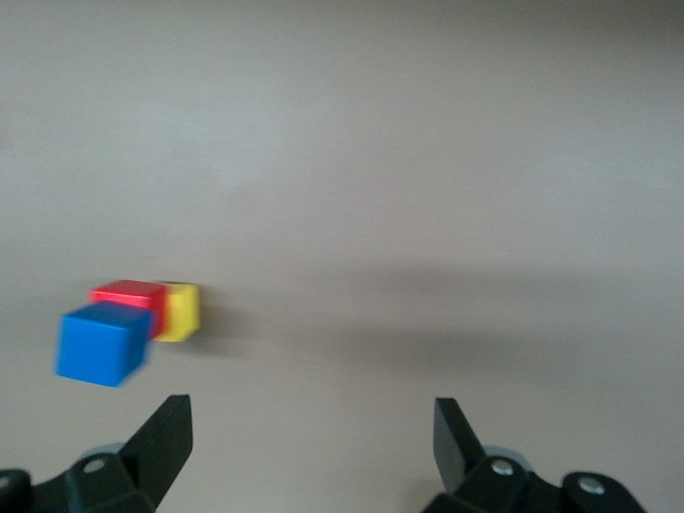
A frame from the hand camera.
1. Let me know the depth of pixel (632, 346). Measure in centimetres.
46.2
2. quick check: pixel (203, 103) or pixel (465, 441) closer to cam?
pixel (465, 441)
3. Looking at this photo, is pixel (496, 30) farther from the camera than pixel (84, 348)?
Yes.
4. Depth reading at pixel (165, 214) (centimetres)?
43.7
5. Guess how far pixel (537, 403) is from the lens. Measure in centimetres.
47.1
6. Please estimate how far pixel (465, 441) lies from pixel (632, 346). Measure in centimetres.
45.1
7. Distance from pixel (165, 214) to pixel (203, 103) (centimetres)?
12.2
